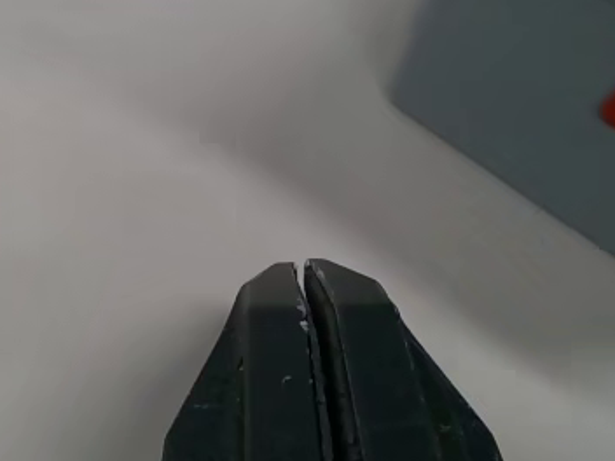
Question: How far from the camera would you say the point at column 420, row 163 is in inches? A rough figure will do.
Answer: 6 inches

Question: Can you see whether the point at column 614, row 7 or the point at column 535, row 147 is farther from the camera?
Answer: the point at column 535, row 147

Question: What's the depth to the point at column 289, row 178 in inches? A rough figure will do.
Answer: 5 inches

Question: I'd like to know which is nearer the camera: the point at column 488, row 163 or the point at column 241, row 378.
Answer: the point at column 241, row 378

